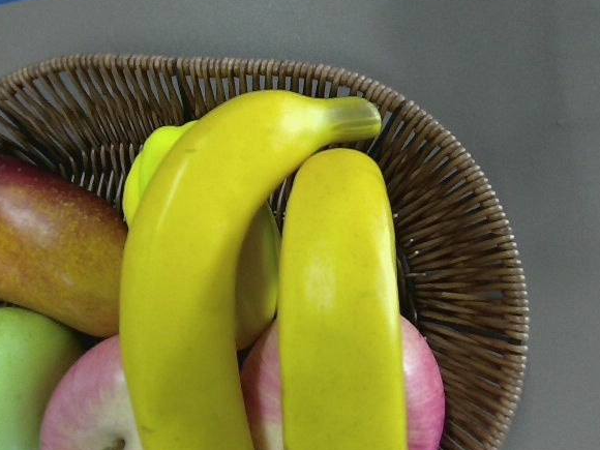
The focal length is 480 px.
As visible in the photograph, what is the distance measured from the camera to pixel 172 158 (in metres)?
0.16

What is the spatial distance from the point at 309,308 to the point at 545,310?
163 millimetres

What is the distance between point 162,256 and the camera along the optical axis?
14.6 centimetres

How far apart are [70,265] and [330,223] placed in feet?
0.43

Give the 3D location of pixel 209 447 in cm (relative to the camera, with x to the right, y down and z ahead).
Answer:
(-2.8, 6.8, 14.5)

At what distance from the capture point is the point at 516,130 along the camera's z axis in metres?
0.24

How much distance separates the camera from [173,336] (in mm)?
144

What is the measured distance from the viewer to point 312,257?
0.13 m

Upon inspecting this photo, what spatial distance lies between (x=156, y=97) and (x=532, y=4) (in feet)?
0.63

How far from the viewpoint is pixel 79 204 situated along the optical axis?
21.7cm

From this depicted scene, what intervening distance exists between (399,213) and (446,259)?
1.23 inches

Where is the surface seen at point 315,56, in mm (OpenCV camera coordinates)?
(8, -90, 256)

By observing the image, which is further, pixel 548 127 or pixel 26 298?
pixel 548 127

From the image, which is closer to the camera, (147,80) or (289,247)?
(289,247)

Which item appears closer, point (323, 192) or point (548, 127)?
point (323, 192)

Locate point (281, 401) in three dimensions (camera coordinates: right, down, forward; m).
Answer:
(-0.005, 0.048, 0.129)

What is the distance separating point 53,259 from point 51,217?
0.73 inches

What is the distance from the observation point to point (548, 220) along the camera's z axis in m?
0.24

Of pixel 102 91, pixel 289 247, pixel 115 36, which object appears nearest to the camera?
pixel 289 247

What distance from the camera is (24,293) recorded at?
20.8 centimetres

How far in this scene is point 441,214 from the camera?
214 mm

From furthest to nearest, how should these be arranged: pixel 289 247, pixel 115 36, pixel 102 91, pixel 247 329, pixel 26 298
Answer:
pixel 115 36 > pixel 102 91 > pixel 26 298 > pixel 247 329 > pixel 289 247

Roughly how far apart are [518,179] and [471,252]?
58mm
